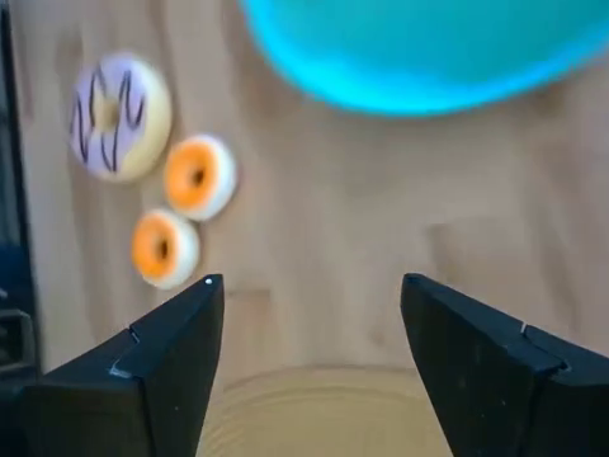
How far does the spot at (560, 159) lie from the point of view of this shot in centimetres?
16.8
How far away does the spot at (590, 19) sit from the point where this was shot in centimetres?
16.1
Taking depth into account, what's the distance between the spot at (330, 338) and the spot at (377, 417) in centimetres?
4.2
